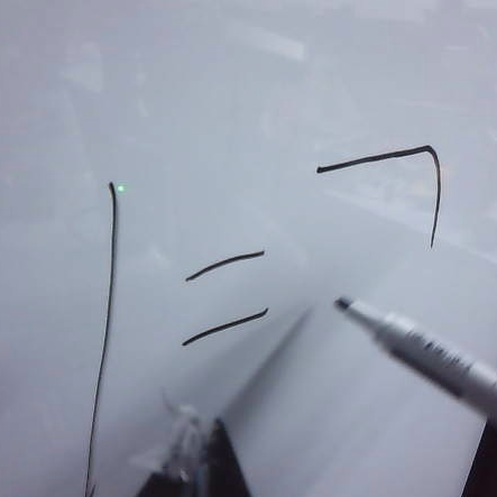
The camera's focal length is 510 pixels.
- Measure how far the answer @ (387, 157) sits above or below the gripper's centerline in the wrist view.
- Up: 0.4 centimeters
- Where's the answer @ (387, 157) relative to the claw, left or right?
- Right
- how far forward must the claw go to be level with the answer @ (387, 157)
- 13.8 centimeters
